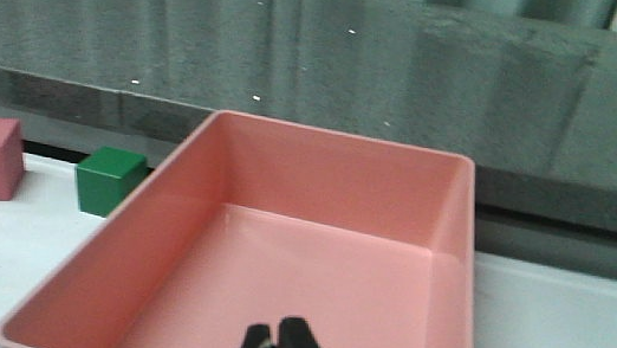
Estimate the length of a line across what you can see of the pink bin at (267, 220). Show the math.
True size ≈ 25.6 cm
Edge pixels: (30, 295), (471, 295)
Apparent size = 471 - 30 = 441 px
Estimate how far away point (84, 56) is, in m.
0.65
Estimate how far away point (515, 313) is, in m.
0.49
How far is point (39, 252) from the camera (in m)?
0.51
